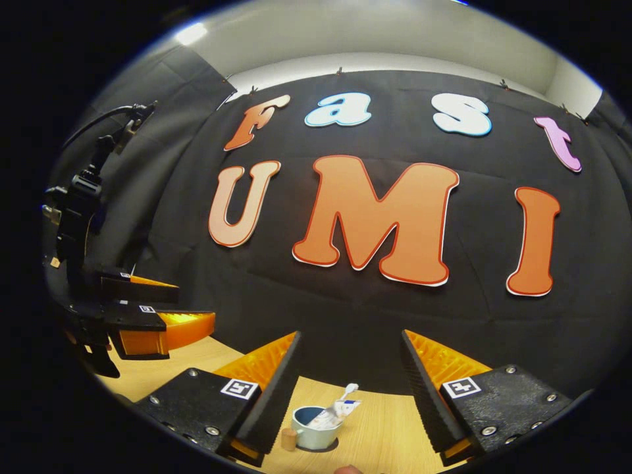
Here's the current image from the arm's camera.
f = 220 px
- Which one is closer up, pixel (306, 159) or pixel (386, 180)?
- pixel (386, 180)
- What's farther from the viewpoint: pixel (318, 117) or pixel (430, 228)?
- pixel (318, 117)
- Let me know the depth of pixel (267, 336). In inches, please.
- 19.4in
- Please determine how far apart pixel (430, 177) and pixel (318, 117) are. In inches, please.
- 17.7in
